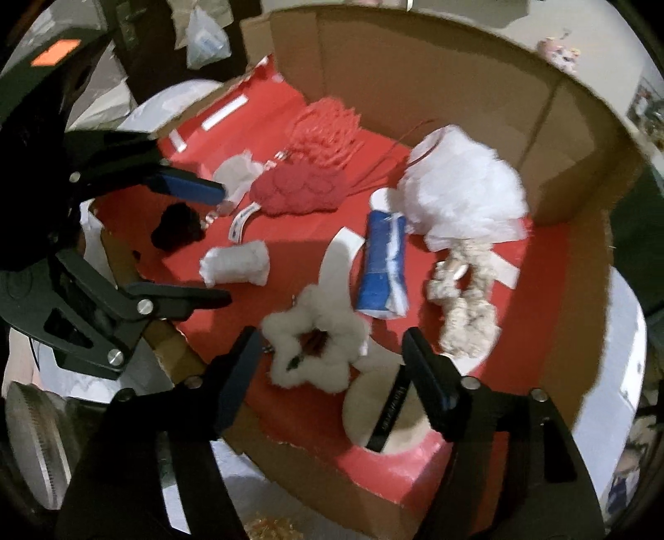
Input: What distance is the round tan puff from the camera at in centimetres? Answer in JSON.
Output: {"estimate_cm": 12.0}
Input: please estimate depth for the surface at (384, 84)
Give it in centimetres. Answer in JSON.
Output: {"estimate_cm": 18.8}
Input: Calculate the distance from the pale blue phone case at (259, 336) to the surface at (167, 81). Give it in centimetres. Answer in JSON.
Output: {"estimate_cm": null}
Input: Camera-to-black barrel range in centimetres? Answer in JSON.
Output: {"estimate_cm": null}
